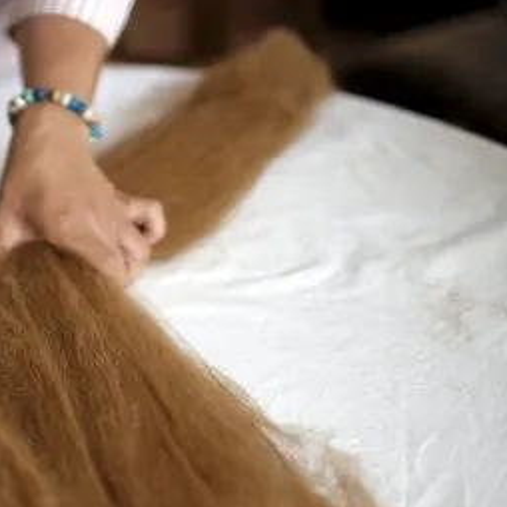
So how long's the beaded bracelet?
0.06 m.

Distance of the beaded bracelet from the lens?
1.23 m.

